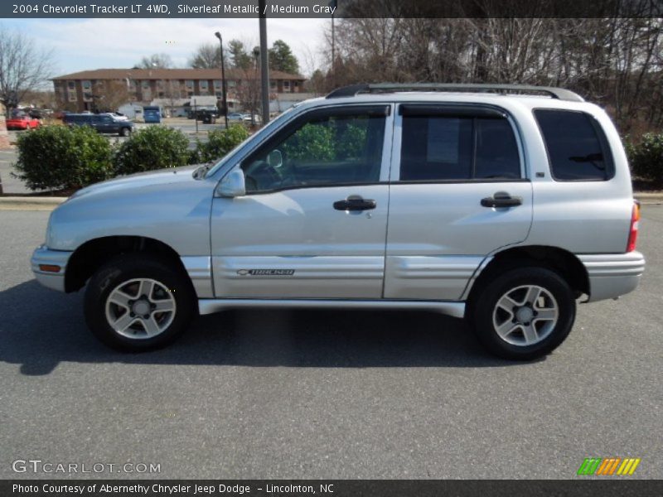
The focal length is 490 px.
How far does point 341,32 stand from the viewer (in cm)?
1841

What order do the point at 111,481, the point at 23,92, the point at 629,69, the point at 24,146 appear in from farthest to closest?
the point at 23,92 > the point at 629,69 > the point at 24,146 > the point at 111,481

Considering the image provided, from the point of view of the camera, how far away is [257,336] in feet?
13.6

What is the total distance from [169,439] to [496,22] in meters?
14.3

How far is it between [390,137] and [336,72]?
54.0 feet

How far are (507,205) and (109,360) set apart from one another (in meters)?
3.17

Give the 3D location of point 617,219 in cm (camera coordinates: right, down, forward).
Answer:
(206, -21, 353)

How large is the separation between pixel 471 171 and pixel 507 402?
1.63m

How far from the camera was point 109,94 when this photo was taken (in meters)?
73.1

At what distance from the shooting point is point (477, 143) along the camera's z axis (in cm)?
362

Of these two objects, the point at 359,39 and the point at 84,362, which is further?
the point at 359,39

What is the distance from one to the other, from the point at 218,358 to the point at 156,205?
125 cm

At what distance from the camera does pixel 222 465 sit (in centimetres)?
260

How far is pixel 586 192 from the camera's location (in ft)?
11.6

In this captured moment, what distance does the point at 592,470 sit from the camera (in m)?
2.61

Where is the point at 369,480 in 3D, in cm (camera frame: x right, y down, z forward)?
(19, 119, 250)

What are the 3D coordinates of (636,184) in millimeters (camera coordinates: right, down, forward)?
(7037, -1484, 11289)

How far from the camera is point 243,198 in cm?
356

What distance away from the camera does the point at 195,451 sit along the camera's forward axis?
107 inches

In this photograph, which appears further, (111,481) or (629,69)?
(629,69)

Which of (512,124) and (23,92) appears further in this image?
(23,92)

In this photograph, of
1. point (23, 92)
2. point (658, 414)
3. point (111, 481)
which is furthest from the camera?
point (23, 92)

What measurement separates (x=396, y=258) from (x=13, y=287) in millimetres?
4205
